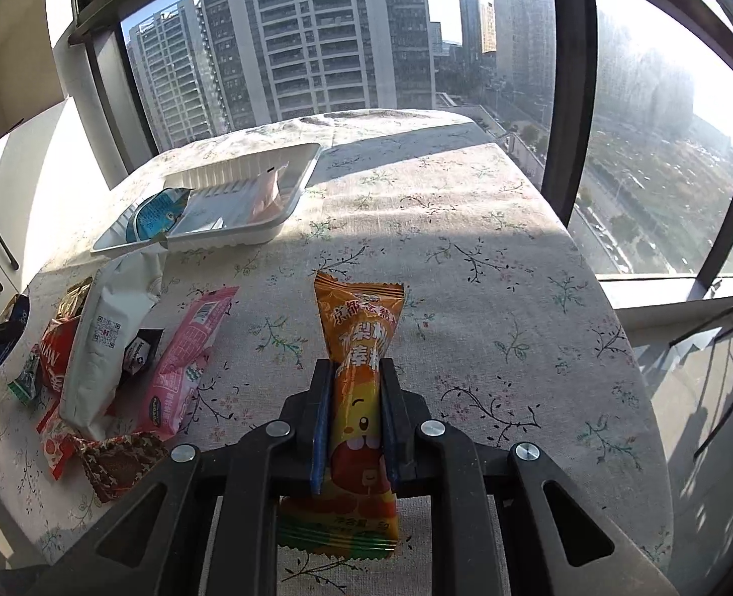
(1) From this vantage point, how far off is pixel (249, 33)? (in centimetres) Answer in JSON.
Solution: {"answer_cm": 47.4}
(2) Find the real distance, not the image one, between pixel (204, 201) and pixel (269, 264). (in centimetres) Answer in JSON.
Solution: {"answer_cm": 19.5}
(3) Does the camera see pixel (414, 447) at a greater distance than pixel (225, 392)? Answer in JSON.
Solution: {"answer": false}
